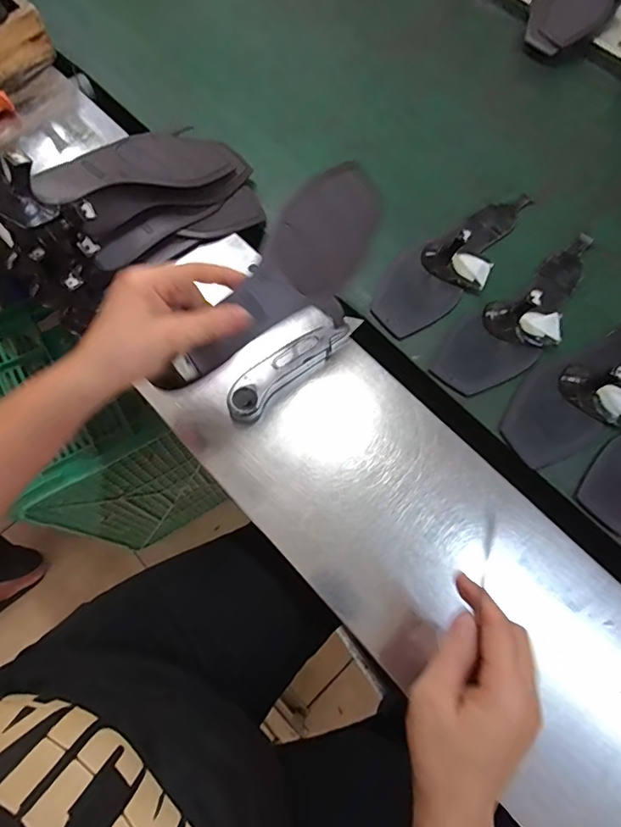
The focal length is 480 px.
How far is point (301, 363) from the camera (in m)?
0.463
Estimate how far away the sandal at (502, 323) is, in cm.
50.9
